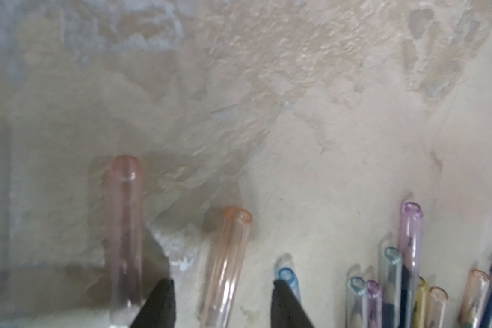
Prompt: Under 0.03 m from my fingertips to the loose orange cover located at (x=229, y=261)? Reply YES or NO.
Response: YES

